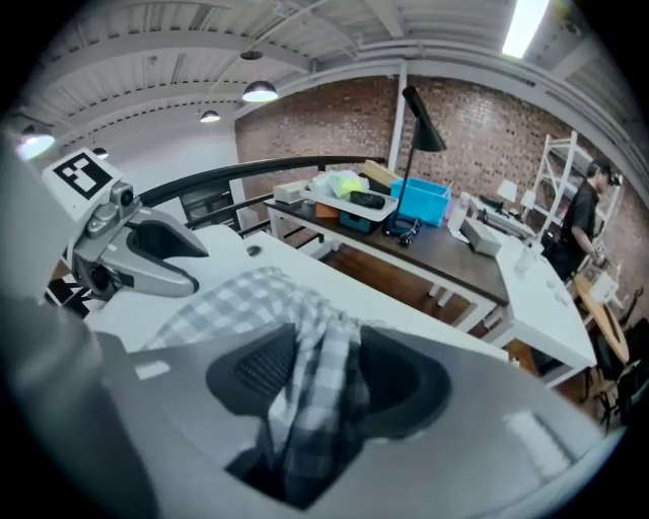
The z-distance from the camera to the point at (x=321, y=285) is 345 millimetres.
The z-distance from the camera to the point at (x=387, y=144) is 2047 millimetres.
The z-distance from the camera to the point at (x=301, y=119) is 2692 millimetres.
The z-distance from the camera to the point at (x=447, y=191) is 725 millimetres.
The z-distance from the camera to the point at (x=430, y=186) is 856 millimetres.
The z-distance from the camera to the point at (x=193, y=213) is 4433 millimetres.
